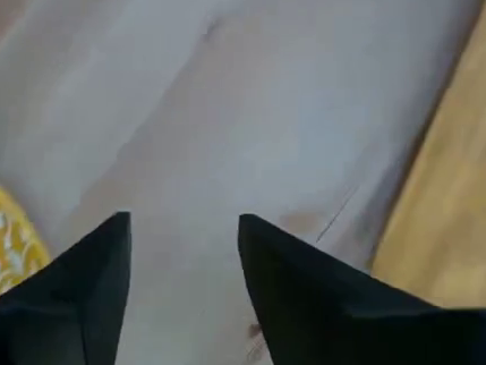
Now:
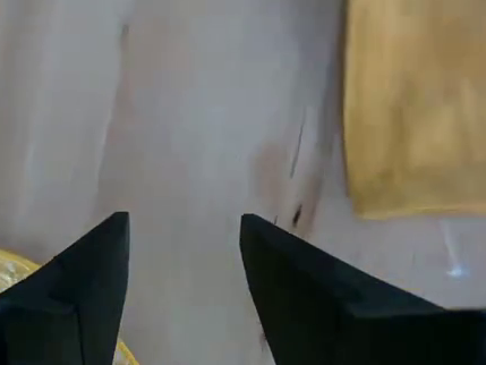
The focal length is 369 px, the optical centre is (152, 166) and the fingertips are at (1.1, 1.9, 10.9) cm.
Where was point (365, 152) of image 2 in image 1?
[397, 262]
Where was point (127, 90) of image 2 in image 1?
[181, 89]
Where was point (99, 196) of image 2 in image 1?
[99, 183]
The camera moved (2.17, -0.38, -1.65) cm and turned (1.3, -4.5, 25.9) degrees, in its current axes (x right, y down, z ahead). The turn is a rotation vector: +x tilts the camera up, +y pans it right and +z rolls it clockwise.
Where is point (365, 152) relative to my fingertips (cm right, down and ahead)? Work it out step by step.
In image 1: (397, 262)
Lens distortion: small
With the camera's turn undone = (397, 262) rotated by (-1.3, 4.5, -25.9) degrees = (462, 146)
Shift in x = 462 - 365 = 97 px
Pixels from centre = 462 - 152 = 310 px
Depth = (focal length * move right - pixels from centre * move ahead) / shift = (369 * 2.17 - 310 * (-1.65)) / 97 = (800.73 - (-511.5)) / 97 = 1312.23 / 97 = 13.5 cm
Right of the camera = (x - centre x) * depth / focal length = (365 - 152) * 13.5 / 369 = 7.8 cm
Down from the camera = (y - centre y) * depth / focal length = (152 - 166) * 13.5 / 369 = -0.5 cm
Offset = (right, down, depth) - fingertips = (7.8, -0.5, 13.5) - (1.1, 1.9, 10.9) = (6.7, -2.4, 2.6) cm
Would the fingertips close on that exact spot? no
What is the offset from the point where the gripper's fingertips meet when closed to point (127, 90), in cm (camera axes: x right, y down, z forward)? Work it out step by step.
In image 1: (181, 89)
Lens distortion: small
With the camera's turn undone = (181, 89) rotated by (-1.3, 4.5, -25.9) degrees = (174, 86)
Shift in x = 174 - 127 = 47 px
Pixels from centre = 174 - 152 = 22 px
Depth = (focal length * move right - pixels from centre * move ahead) / shift = (369 * 2.17 - 22 * (-1.65)) / 47 = (800.73 - (-36.3)) / 47 = 837.03 / 47 = 17.8 cm
Right of the camera = (x - centre x) * depth / focal length = (127 - 152) * 17.8 / 369 = -1.2 cm
Down from the camera = (y - centre y) * depth / focal length = (90 - 166) * 17.8 / 369 = -3.7 cm
Offset = (right, down, depth) - fingertips = (-1.2, -3.7, 17.8) - (1.1, 1.9, 10.9) = (-2.3, -5.6, 6.9) cm
Would the fingertips close on that exact spot? no
